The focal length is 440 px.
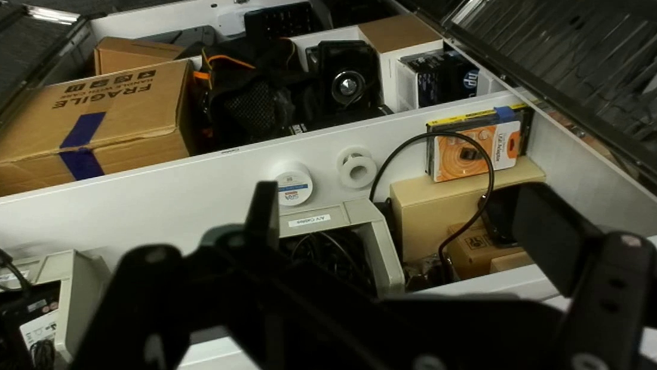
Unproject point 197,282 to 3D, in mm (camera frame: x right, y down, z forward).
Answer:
(-33, 24, 109)

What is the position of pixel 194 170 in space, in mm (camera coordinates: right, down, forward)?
(-189, -21, 614)

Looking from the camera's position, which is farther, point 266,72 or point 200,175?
point 266,72

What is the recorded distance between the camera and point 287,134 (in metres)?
0.816

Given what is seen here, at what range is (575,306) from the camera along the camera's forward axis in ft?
0.280

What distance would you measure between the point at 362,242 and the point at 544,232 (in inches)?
21.20

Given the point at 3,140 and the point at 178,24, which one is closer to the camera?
the point at 3,140

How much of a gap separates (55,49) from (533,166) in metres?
1.080

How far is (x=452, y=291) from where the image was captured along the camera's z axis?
1.271ft

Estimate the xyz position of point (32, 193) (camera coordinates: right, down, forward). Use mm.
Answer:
(-412, 12, 602)

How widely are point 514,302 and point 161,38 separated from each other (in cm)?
136.0

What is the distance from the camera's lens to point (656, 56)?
495 millimetres

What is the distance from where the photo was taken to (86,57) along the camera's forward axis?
3.883 feet

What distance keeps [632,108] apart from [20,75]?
1.062 meters

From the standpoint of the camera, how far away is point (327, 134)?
2.042ft

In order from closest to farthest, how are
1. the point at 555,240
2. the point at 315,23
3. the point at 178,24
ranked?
the point at 555,240, the point at 315,23, the point at 178,24

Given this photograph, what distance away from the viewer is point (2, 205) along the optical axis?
0.593 m

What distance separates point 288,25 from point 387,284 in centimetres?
76.6

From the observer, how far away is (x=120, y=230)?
2.133ft

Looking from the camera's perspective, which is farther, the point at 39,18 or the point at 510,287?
the point at 39,18

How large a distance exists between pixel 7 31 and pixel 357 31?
2.906 ft

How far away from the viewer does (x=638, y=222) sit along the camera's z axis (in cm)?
52.8

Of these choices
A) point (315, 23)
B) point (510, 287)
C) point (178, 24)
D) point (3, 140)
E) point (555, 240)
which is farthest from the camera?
point (178, 24)
